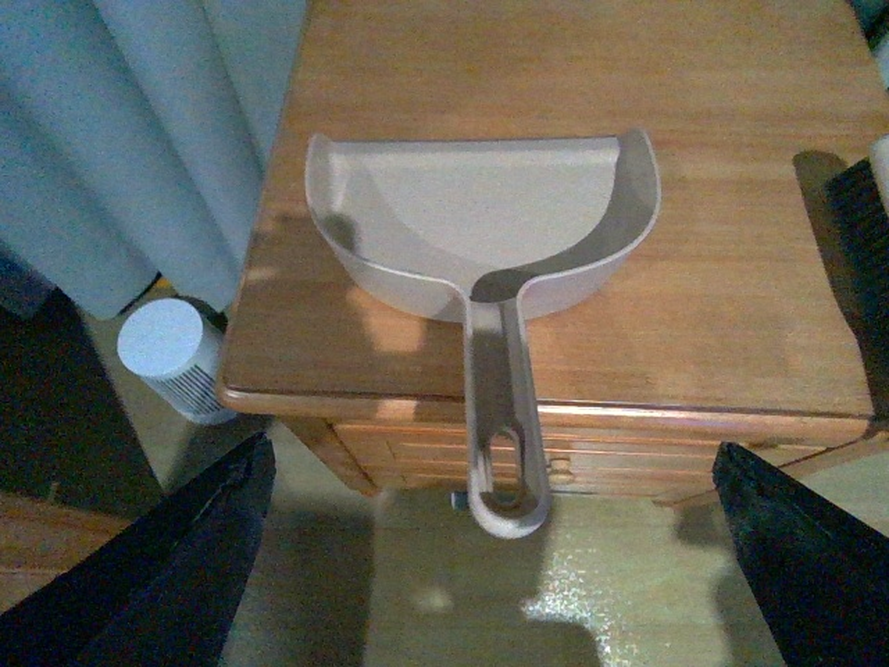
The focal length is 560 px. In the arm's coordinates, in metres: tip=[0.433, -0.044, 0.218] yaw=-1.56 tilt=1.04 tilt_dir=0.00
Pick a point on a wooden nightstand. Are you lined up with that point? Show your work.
Wooden nightstand: pixel (750, 320)
Spot straight below the gripper: (431, 627)
Gap right in the image ≈ 0.188 m
Gap up in the image ≈ 0.151 m
Image right, in the arm's axes = (cos(yaw), sin(yaw)) = (cos(-1.56), sin(-1.56)) = (0.011, -1.000)
Image up, in the arm's axes = (-sin(yaw), cos(yaw)) = (1.000, 0.011)
Move = gap right * image right + gap up * image up = 0.188 * (0.011, -1.000) + 0.151 * (1.000, 0.011) = (0.153, -0.186) m
Target = tip + move = (0.433, -0.044) + (0.153, -0.186) = (0.586, -0.230) m
Distance to move = sqrt(0.153^2 + (-0.186)^2) = 0.241 m
Lined up (within 0.02 m)? 0.241 >= 0.02, so no
